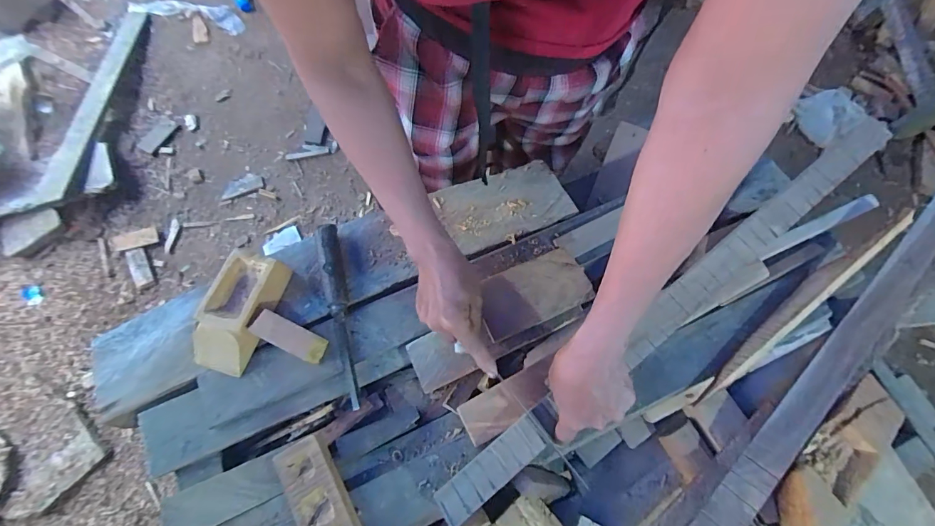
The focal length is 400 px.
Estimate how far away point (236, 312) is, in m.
0.484
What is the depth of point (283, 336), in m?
0.481
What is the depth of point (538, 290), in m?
0.498
